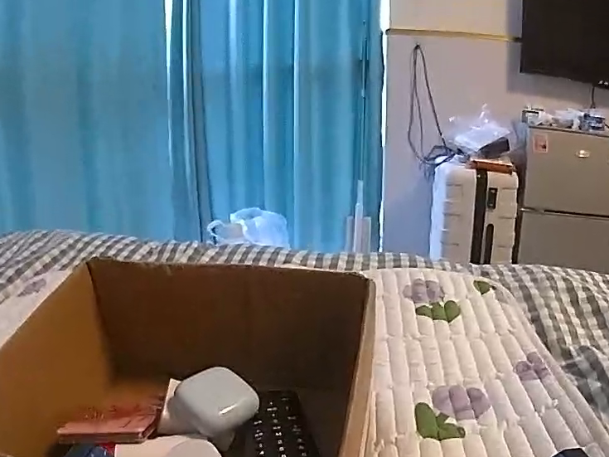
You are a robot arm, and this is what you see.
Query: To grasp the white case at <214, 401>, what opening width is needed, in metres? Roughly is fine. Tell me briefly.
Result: The white case at <214, 401> has a width of 0.06 metres.
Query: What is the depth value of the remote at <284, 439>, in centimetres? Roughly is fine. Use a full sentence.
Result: Measured from the camera, the remote at <284, 439> is 30 centimetres away.
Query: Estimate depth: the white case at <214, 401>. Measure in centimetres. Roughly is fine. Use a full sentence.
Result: In camera coordinates, the white case at <214, 401> has a depth of 32 centimetres.
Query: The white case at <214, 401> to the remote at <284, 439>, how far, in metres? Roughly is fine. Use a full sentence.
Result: Measured point to point, the white case at <214, 401> and the remote at <284, 439> are 0.05 metres apart.
